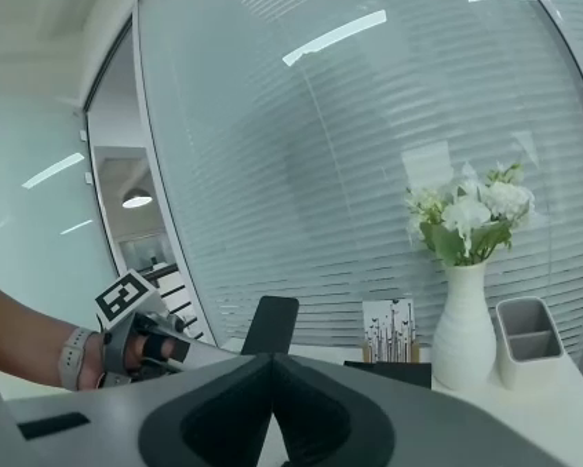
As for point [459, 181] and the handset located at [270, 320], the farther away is point [459, 181].
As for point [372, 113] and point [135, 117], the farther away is point [135, 117].
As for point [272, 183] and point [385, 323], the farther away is point [272, 183].
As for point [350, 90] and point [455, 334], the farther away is point [350, 90].
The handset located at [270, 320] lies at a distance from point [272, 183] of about 13 inches.
